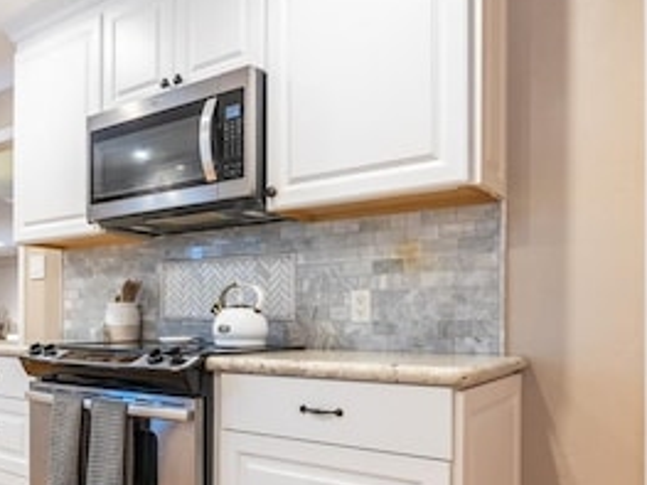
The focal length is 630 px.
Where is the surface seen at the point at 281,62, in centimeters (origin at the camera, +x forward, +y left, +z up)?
(218, 17, 57)

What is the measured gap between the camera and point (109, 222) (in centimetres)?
241

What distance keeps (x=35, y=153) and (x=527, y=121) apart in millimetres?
1915

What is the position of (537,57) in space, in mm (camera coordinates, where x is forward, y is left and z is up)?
(2204, -571, 517)

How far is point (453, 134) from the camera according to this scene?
1913 millimetres

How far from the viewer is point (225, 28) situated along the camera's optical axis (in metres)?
2.31

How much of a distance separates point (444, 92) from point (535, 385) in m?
0.88

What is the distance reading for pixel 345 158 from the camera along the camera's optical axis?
2054 millimetres

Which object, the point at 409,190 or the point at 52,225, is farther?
the point at 52,225

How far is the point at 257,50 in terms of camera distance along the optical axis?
2244 millimetres

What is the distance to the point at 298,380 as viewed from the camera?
167cm

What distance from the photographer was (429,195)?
204 cm

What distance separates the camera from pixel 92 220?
7.94 ft

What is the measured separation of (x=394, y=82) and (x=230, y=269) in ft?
3.05

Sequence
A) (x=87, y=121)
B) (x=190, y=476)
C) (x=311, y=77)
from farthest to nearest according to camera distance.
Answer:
(x=87, y=121)
(x=311, y=77)
(x=190, y=476)

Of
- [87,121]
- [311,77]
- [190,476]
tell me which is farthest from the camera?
[87,121]

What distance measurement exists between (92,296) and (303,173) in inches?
54.2

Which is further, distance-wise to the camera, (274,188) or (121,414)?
(274,188)

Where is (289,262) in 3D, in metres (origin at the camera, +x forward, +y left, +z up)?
(2.41, 0.15, -0.08)

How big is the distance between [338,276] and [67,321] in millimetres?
1477

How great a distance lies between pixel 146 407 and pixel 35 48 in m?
1.90

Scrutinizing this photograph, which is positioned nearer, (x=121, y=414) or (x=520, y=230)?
(x=121, y=414)

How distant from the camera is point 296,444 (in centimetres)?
165
